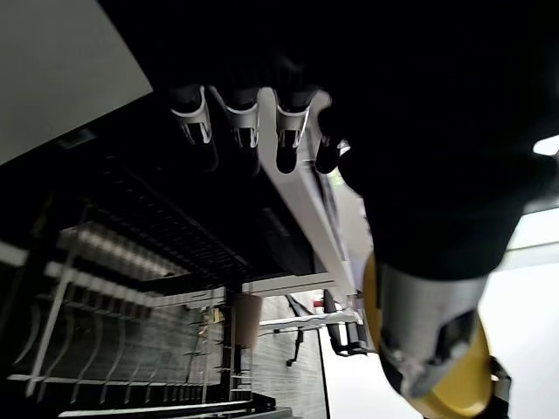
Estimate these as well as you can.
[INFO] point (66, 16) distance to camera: 20.8 centimetres
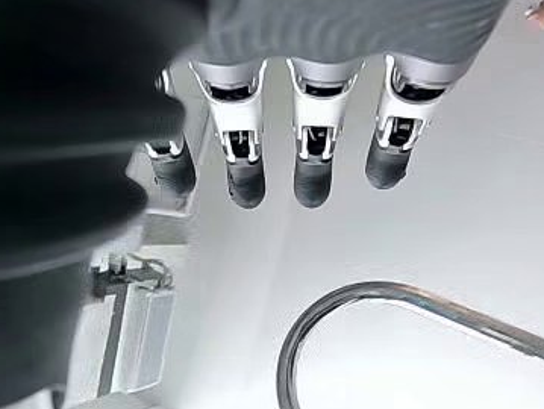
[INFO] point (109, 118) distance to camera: 6.2 centimetres
